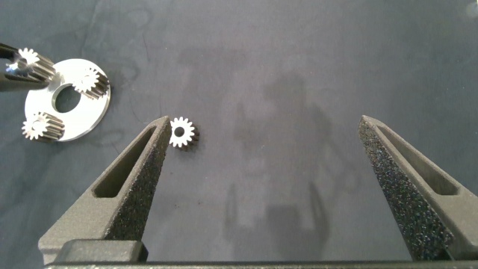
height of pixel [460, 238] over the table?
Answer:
approx. 25.4 centimeters
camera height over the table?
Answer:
approx. 33.1 centimeters
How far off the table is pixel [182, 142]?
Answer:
approx. 2.5 centimeters
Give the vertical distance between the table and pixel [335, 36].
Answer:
approx. 0.0 centimeters
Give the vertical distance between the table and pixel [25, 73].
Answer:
approx. 5.5 centimeters
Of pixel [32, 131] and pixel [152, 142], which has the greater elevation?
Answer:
pixel [152, 142]
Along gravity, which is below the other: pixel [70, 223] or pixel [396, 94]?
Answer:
pixel [396, 94]
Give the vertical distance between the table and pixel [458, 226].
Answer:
approx. 25.4 centimeters
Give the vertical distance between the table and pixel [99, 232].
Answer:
approx. 26.4 centimeters
